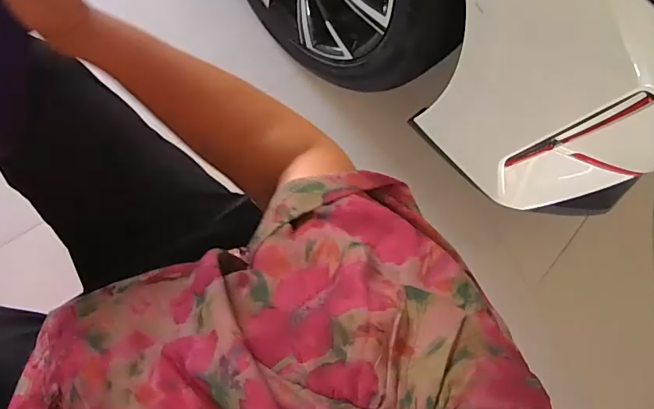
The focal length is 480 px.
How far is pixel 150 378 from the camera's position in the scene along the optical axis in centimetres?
24.8

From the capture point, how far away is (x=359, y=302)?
0.23 metres

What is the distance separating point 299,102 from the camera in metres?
1.23

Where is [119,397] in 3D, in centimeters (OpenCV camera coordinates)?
(-10.8, 11.2, 23.5)

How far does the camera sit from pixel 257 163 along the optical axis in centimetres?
39.0

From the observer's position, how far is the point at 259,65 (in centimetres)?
124.6

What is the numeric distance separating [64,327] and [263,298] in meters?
0.20

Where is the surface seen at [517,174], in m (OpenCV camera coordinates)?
(0.348, -0.042, 0.825)

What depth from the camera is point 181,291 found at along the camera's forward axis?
0.31 m

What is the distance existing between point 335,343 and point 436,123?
26.43 inches

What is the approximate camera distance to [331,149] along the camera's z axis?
1.311 feet

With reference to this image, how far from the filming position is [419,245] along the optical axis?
0.939 feet

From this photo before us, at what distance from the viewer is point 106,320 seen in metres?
0.29

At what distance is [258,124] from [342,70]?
24.63 inches

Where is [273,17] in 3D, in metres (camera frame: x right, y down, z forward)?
(-0.115, -0.428, 1.040)
